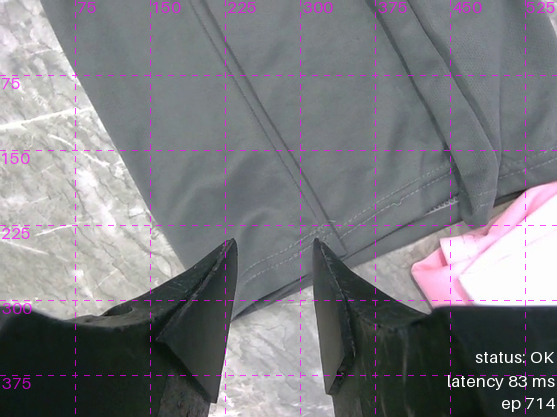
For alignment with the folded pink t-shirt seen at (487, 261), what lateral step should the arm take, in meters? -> 0.114 to the right
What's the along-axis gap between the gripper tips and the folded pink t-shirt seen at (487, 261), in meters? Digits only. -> 0.014
